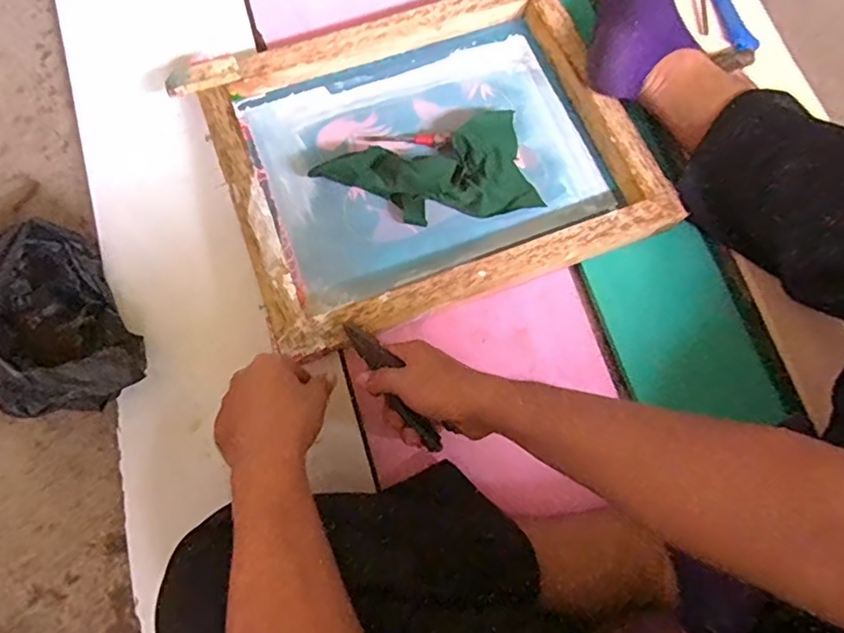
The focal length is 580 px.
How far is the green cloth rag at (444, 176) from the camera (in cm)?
68.4
